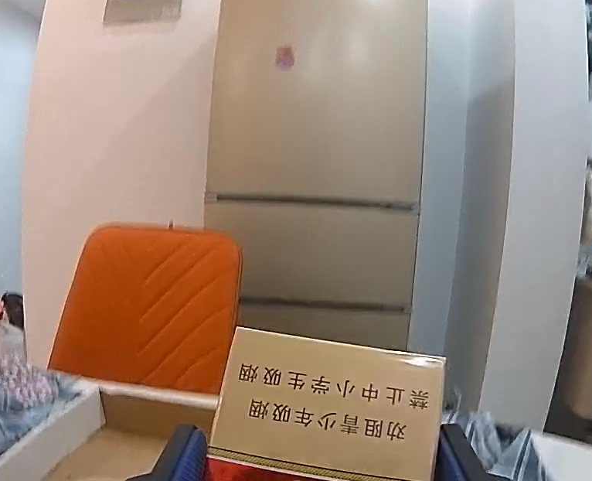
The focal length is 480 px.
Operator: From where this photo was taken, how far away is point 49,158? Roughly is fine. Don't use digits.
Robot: one hundred sixty-nine centimetres
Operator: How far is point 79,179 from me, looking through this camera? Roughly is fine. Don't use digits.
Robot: one hundred sixty-eight centimetres
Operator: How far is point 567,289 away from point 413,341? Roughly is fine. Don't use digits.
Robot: sixty-four centimetres
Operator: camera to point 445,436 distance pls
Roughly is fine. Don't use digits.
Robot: ten centimetres
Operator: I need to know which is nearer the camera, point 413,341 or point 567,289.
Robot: point 567,289
